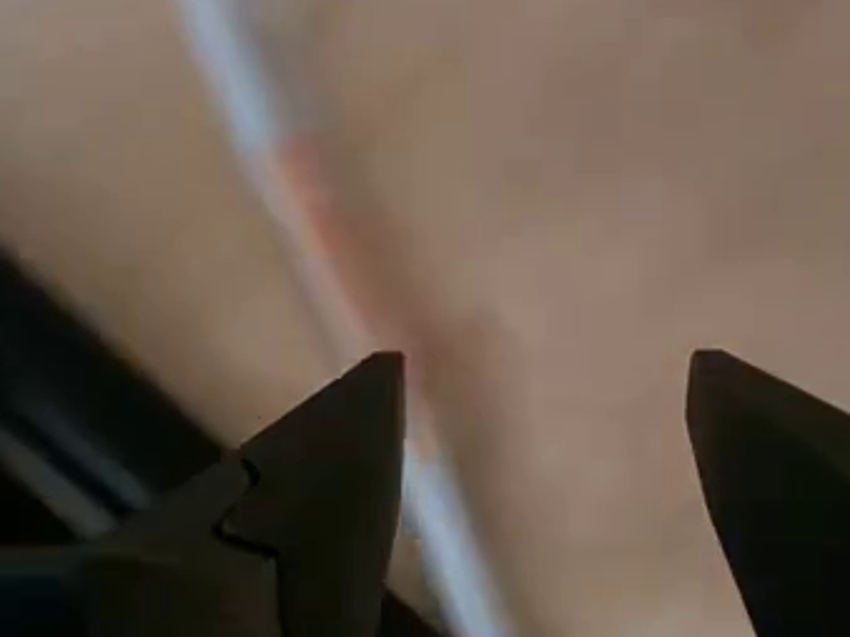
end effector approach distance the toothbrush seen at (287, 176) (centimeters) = 4.3
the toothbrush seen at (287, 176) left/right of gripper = left
